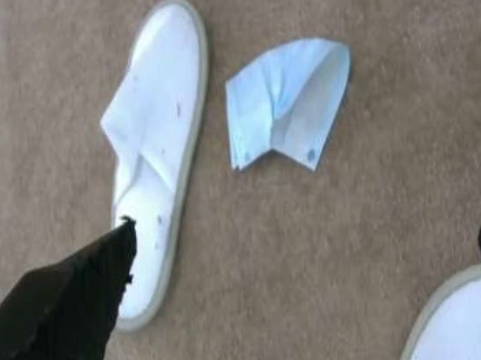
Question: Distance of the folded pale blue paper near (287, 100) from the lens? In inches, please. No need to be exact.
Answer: 14 inches

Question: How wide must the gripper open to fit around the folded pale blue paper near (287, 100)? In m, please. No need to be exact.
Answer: 0.11 meters

